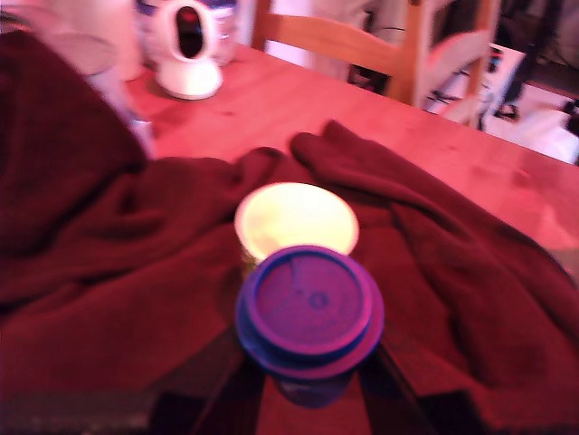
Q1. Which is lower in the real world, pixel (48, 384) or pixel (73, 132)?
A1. pixel (48, 384)

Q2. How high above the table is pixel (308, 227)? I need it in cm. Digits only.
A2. 4.9

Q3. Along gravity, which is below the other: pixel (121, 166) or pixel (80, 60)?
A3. pixel (121, 166)

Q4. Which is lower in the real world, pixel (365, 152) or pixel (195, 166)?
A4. pixel (365, 152)

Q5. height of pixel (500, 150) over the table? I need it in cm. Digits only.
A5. 0.0

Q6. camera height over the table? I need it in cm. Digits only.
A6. 27.7

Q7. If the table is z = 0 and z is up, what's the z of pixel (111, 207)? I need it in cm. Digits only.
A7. 3.4

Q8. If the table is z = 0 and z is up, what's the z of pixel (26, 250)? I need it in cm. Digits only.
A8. 1.8

